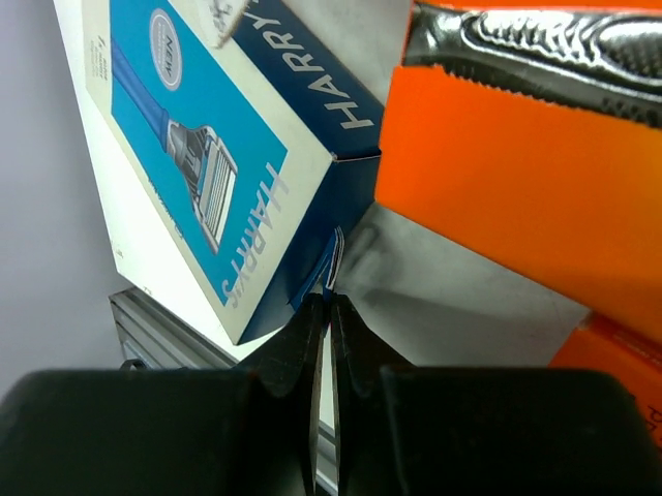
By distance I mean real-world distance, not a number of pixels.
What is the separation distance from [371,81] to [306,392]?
97 millimetres

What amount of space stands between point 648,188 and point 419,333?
8.8 cm

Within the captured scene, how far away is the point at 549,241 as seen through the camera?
3.17 inches

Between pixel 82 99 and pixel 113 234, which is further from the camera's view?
pixel 113 234

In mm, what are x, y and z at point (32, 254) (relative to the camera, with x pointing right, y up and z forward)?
(-316, -9, 430)

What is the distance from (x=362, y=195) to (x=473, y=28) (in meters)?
0.058

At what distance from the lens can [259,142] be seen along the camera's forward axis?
0.123m

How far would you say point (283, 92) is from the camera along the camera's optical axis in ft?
0.366

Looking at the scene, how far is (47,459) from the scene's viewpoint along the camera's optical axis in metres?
0.029

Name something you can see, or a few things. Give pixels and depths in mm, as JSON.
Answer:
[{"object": "orange pack", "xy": [497, 176], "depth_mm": 85}, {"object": "blue-and-white razor box", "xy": [198, 155], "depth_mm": 154}]

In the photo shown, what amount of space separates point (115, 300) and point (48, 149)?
182 mm

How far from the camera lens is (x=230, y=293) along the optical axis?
0.166 metres

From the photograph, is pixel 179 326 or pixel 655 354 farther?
pixel 179 326

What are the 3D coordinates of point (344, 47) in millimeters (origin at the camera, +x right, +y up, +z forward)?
(5, 67, 136)

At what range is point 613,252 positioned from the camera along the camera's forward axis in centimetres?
7.3

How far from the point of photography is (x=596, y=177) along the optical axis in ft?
0.236

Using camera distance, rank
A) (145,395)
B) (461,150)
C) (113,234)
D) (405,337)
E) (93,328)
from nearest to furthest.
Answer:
1. (145,395)
2. (461,150)
3. (405,337)
4. (113,234)
5. (93,328)

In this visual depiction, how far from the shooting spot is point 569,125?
0.239 feet
